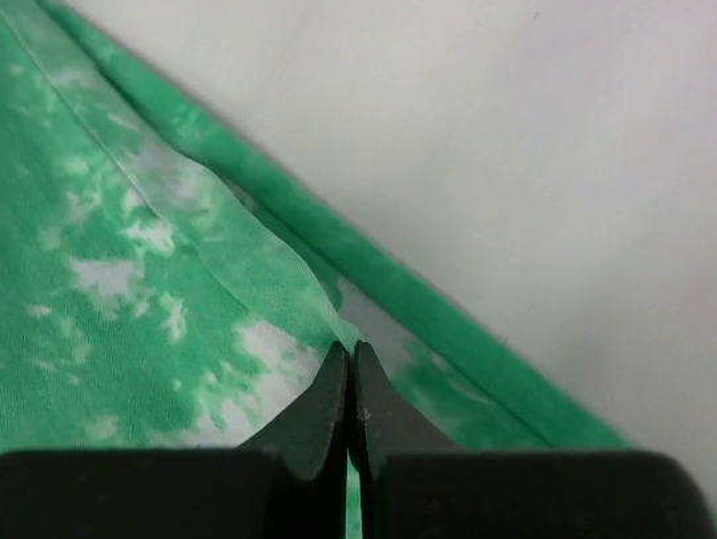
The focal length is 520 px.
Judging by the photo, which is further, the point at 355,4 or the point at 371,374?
the point at 355,4

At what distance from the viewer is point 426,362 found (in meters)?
0.186

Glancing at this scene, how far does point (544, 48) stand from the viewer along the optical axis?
0.651ft

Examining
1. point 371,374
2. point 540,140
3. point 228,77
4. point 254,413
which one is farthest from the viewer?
point 228,77

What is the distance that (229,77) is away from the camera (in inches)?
8.95

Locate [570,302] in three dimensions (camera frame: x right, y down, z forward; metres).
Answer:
(0.075, 0.012, 0.184)

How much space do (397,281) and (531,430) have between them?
0.231 ft

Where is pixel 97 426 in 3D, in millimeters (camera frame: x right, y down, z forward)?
(-90, 54, 177)

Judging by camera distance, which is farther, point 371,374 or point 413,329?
point 413,329

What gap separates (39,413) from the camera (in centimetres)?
17.9

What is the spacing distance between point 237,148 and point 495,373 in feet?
0.445

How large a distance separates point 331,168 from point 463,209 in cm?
5.5

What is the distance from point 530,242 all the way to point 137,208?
14.9 centimetres

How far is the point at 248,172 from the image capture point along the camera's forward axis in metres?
0.214

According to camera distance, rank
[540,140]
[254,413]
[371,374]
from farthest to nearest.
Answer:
[540,140] > [254,413] > [371,374]

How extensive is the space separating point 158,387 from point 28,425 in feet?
0.153

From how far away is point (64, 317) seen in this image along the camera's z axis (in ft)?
0.629

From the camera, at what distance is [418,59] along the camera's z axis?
20.9 cm

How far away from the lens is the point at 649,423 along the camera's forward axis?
173 mm

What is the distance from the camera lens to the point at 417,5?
212 millimetres

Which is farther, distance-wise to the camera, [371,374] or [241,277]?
[241,277]

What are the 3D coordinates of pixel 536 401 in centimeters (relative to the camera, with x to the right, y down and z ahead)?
(6.2, 4.6, 17.9)

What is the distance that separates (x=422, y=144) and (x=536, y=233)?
5.5 centimetres
